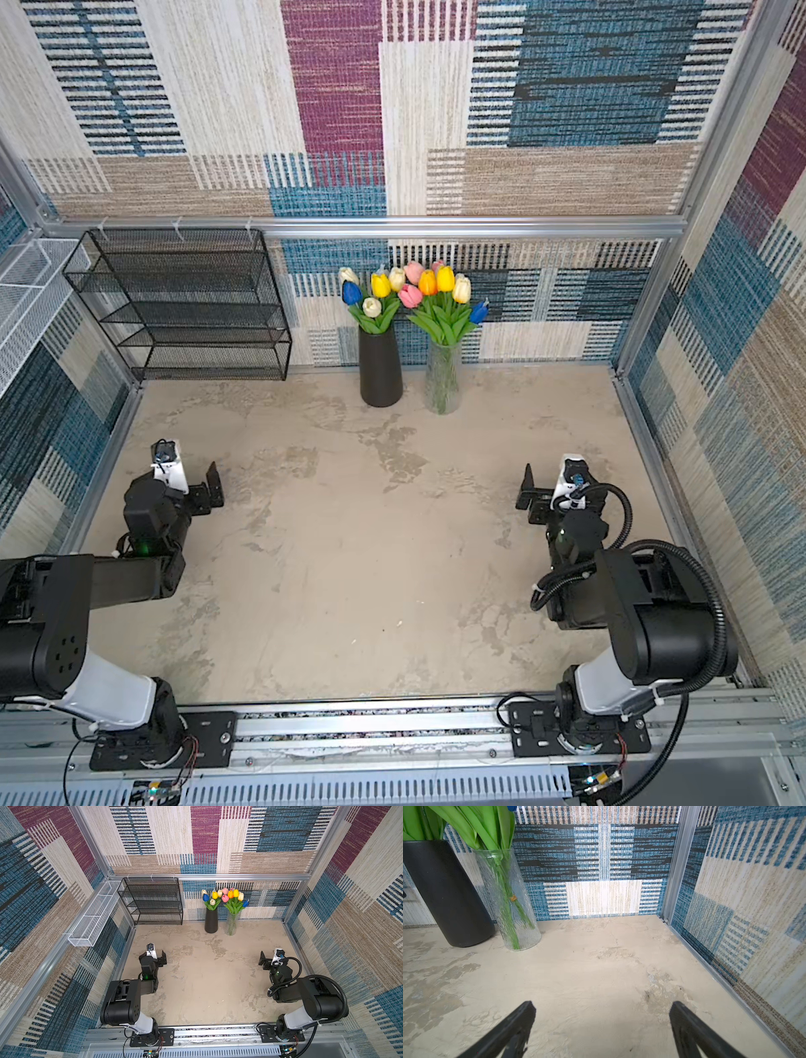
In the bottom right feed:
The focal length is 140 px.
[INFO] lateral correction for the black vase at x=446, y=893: Left
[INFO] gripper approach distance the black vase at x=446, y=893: 236 mm
